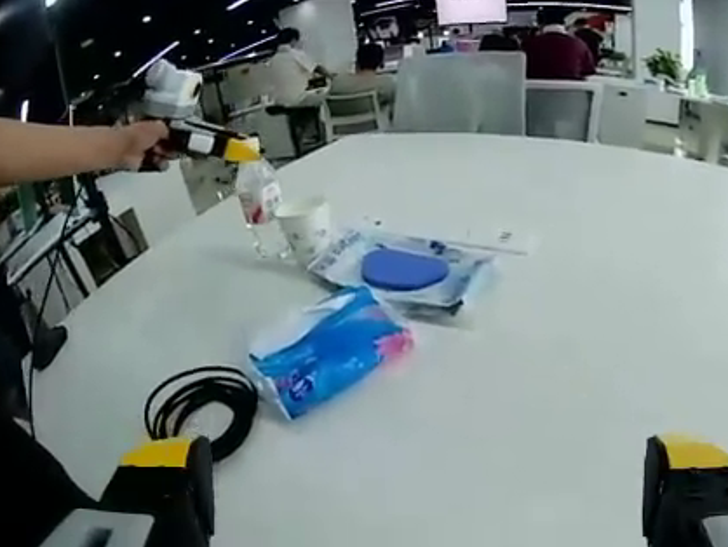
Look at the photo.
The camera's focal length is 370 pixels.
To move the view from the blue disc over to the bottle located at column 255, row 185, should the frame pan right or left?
left
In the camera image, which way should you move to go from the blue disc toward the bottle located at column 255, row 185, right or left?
left
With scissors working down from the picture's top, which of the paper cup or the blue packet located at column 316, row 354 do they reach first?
the paper cup
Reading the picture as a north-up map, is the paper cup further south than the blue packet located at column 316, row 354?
no
